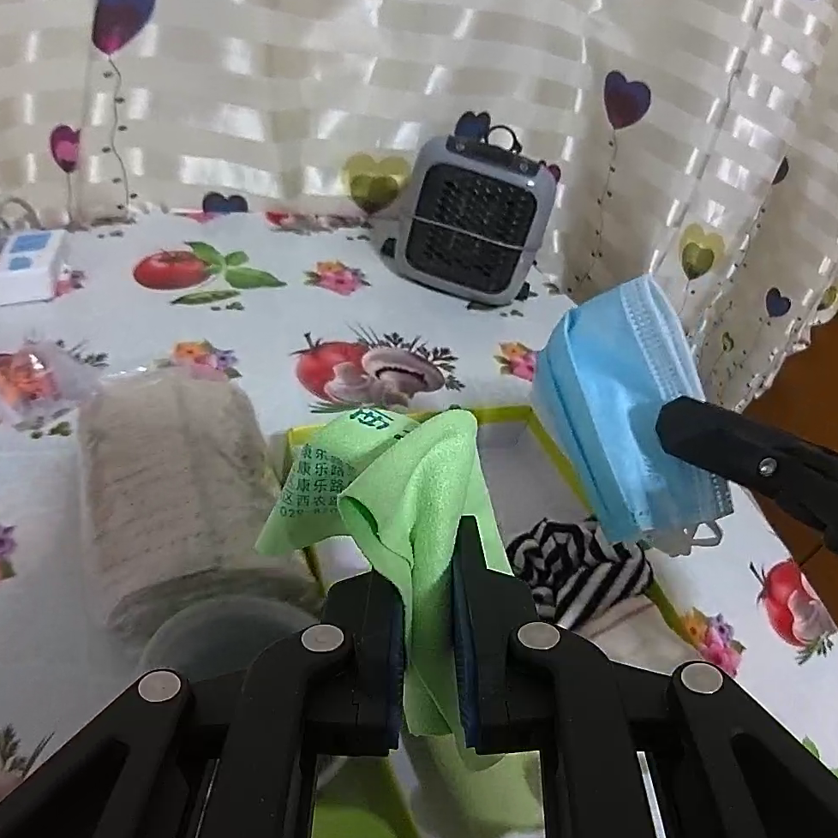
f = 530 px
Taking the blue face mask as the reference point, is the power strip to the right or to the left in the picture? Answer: left
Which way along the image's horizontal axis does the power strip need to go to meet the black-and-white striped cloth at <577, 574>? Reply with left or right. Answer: right
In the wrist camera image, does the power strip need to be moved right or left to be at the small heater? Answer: right
